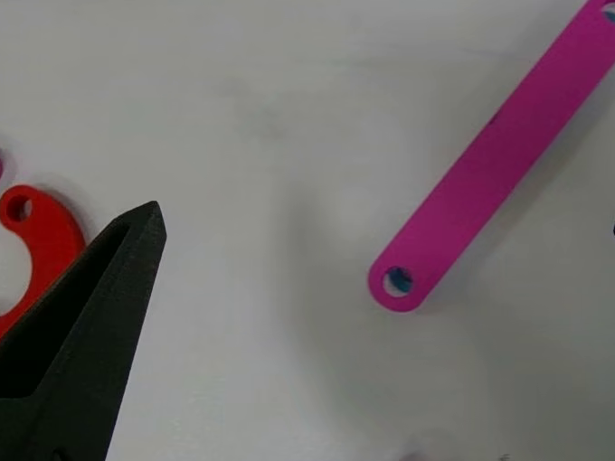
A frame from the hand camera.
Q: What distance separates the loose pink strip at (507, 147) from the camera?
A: 7.4 in
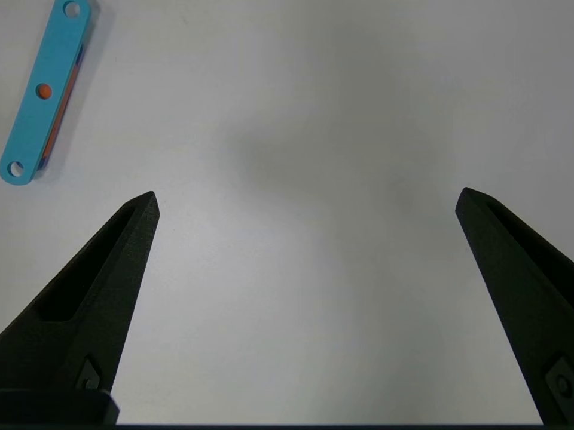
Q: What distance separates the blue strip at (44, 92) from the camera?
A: 9.1 in
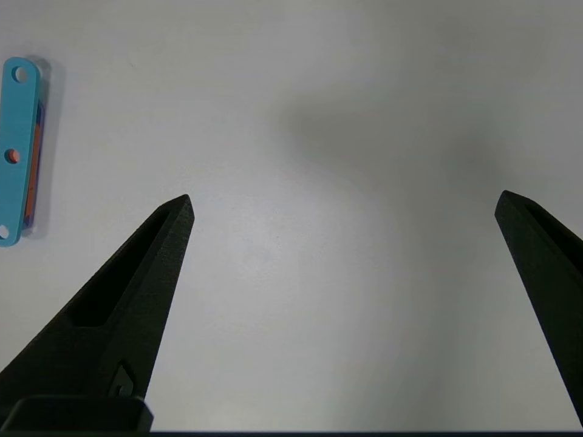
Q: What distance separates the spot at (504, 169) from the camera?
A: 9.9 in
